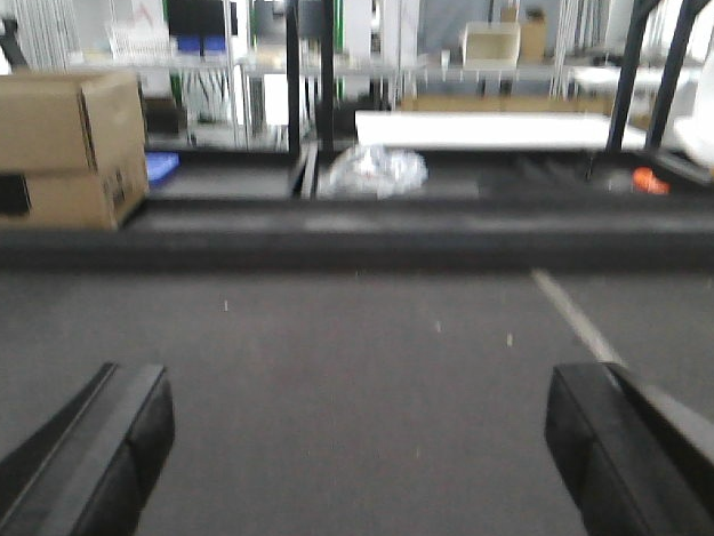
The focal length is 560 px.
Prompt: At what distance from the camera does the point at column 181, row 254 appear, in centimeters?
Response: Around 91 centimeters.

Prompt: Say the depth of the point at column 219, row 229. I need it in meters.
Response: Around 0.90 meters.

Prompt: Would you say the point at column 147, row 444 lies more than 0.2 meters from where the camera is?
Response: No.

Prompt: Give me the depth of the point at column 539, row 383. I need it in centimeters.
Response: Around 67 centimeters.

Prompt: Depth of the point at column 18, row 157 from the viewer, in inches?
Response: Around 34 inches.

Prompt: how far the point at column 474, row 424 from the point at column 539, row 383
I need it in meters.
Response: Around 0.11 meters.

